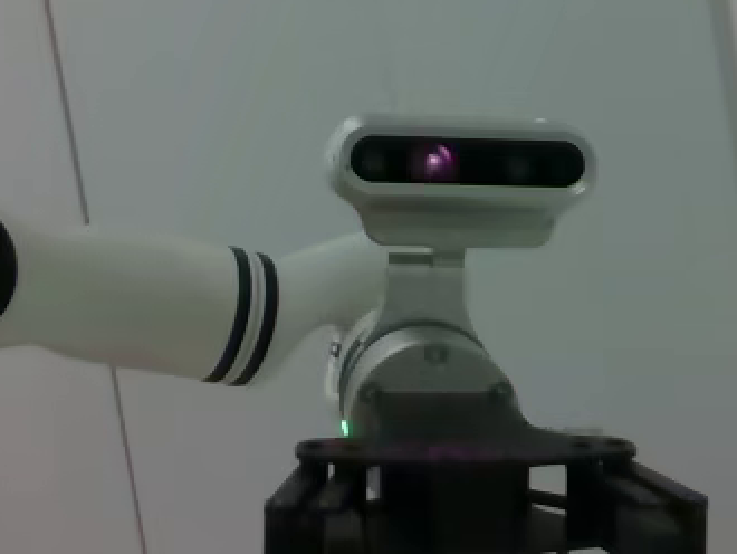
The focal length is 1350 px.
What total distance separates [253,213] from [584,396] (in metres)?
0.44

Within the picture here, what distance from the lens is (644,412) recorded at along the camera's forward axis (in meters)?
1.54

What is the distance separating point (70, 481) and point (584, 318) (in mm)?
634

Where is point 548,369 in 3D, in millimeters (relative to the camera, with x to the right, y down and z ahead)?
(206, 107, 1547)

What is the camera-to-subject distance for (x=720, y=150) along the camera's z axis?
1491 mm

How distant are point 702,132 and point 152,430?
0.72m

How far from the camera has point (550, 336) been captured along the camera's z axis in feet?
5.06

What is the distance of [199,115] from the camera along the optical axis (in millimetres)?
1573

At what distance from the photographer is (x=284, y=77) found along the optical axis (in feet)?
5.09

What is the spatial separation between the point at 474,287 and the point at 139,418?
1.394ft

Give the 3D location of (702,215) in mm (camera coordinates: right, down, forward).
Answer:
(376, -69, 1501)

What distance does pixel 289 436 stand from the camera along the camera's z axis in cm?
160.8

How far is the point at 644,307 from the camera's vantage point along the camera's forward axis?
1522 millimetres

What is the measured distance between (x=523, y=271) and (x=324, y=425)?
29.5cm

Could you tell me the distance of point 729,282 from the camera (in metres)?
1.50

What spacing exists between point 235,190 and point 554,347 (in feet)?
1.35

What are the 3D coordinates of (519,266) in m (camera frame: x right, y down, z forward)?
(0.172, -0.011, 1.537)

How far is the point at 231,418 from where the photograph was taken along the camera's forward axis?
161.5cm
